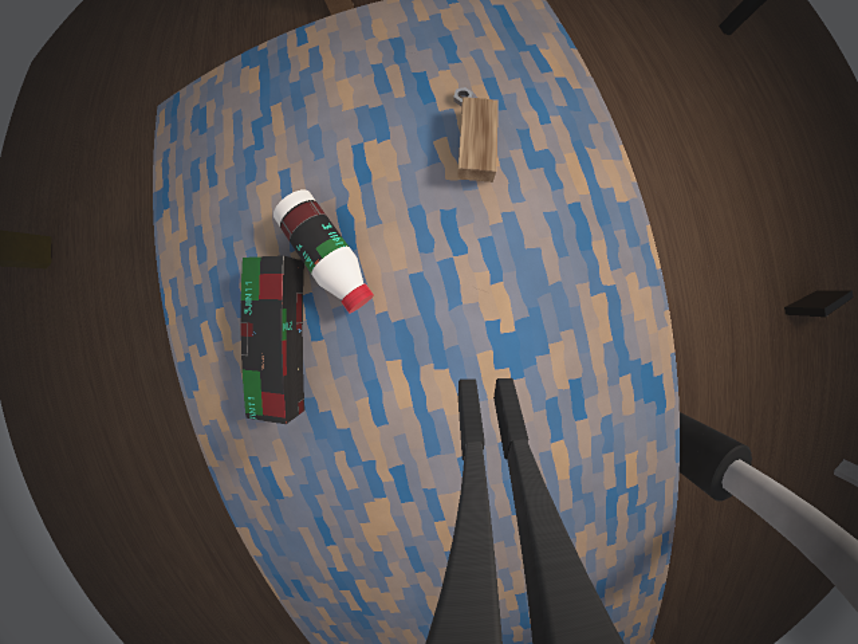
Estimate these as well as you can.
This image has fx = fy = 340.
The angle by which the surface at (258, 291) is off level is 0°.
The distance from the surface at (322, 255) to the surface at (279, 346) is 9.6cm.
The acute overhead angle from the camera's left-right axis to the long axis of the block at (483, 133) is 85°.
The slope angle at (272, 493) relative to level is 0°.
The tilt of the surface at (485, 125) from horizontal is 0°.
